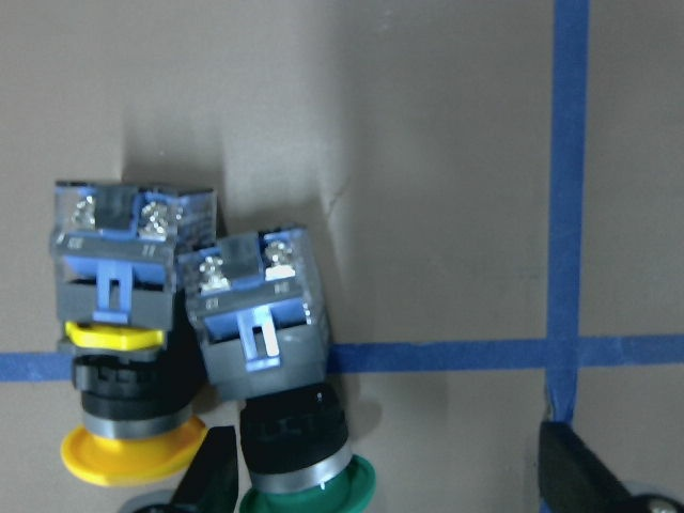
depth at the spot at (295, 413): 13 cm
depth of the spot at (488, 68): 14 cm
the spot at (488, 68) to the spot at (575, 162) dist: 4 cm
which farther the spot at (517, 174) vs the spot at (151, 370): The spot at (517, 174)
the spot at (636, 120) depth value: 15 cm
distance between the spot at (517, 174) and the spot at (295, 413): 9 cm
